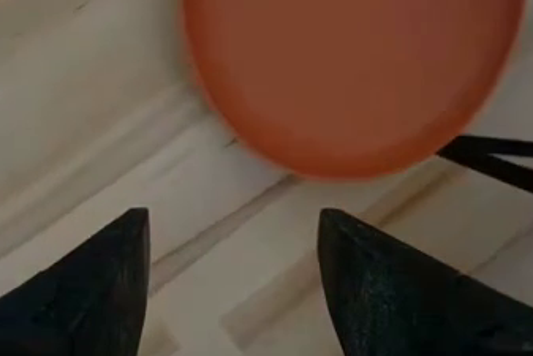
The estimated depth of the orange plate at (351, 8) from the camera is 284 millimeters.
In the gripper's frame, the orange plate at (351, 8) sits relative to its pointing line, up or down, at 31 millimeters up.
To be in line with the orange plate at (351, 8), the fingertips should slide 76 millimeters right.
